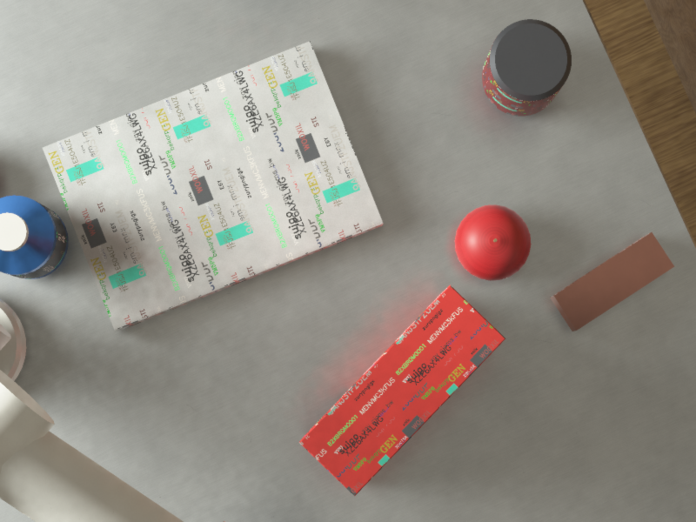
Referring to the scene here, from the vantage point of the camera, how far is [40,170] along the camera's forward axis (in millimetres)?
2064

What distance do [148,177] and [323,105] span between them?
158 mm

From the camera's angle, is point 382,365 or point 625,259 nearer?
point 382,365

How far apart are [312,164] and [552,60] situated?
0.744ft

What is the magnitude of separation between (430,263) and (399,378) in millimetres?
230

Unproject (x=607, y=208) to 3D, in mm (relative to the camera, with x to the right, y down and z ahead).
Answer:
(220, -45, 2061)

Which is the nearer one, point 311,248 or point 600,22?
point 311,248

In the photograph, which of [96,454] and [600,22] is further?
[600,22]

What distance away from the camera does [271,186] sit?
6.669ft

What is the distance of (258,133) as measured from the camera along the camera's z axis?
80.11 inches

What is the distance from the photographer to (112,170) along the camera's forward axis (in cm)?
203.3

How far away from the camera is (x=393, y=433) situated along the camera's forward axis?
1847mm

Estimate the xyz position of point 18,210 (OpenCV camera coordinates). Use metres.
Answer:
(-0.264, -0.040, 1.945)

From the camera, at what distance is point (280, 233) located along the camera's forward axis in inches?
79.95

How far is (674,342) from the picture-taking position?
2.056 m

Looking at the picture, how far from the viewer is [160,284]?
2.029 meters

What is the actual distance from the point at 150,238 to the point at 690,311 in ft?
1.507
